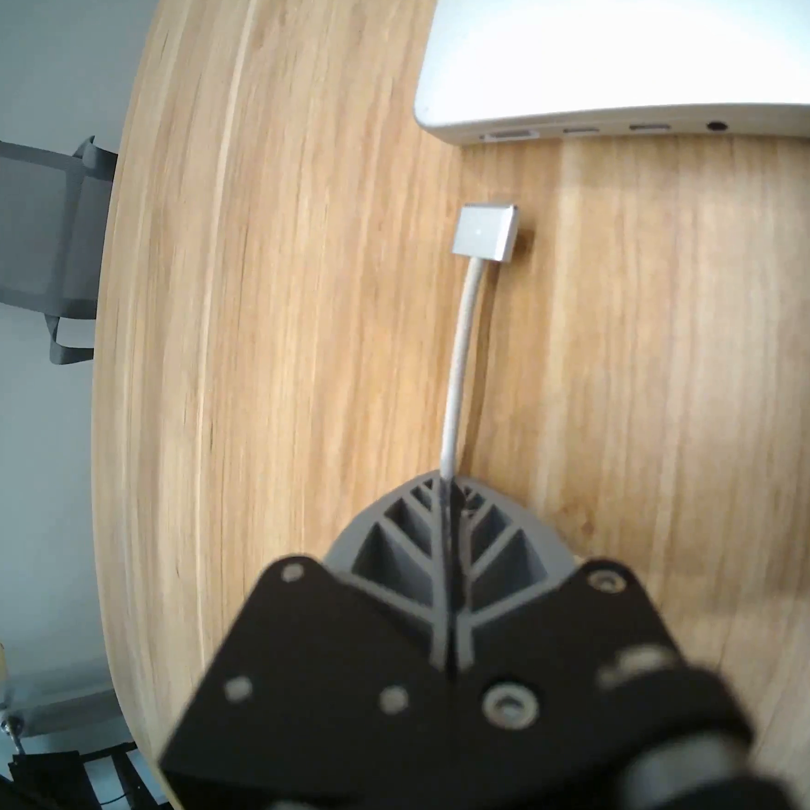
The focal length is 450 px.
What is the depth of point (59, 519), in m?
1.360
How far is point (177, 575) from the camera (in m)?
0.250
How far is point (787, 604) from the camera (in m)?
0.071
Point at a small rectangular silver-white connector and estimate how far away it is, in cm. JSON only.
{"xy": [488, 226], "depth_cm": 10.6}
